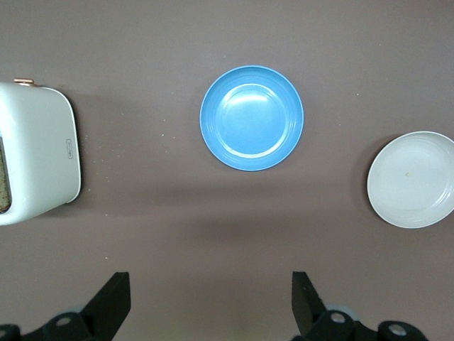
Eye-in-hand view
**Which way should the gripper drift, right or left, to steer clear of the white toaster? Return JSON.**
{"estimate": "right"}

**If the gripper swept sideways toward the white toaster, which of its sides, left or right, would the gripper reach last, as seen from the camera? Return JSON.**
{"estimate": "left"}

